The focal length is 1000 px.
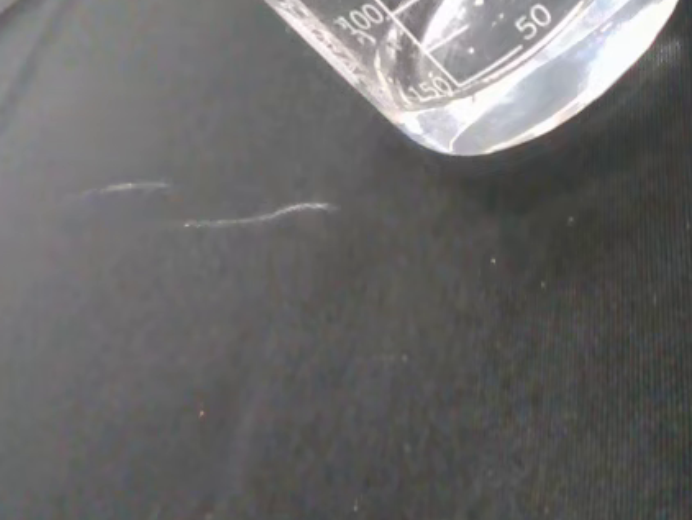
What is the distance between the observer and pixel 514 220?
16.7 cm

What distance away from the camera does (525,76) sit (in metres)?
0.165

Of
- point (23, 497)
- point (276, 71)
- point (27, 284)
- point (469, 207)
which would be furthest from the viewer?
point (27, 284)

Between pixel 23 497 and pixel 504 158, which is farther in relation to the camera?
pixel 23 497

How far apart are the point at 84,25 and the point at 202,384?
26.4 centimetres

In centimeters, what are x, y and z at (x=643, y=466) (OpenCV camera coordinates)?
(3.7, 2.6, 12.5)

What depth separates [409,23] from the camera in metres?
0.162

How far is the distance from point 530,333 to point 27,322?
0.185 metres

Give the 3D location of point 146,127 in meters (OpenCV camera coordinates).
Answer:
(-0.061, -0.041, 0.312)

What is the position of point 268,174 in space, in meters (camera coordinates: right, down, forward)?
(-0.019, -0.020, 0.239)

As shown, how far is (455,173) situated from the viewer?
186mm

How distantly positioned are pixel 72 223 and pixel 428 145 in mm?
160

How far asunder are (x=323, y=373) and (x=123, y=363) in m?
0.074

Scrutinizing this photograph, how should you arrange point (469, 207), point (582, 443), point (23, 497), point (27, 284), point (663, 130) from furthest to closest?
point (27, 284), point (23, 497), point (469, 207), point (663, 130), point (582, 443)

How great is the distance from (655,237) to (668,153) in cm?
1.5

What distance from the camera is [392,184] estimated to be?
0.199 m

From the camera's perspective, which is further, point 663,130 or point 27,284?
point 27,284

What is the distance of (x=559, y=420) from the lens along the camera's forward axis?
0.452ft

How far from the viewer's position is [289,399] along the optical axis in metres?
0.184

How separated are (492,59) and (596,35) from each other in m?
0.017

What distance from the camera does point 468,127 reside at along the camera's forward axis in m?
0.174

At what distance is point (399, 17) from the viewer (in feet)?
0.530
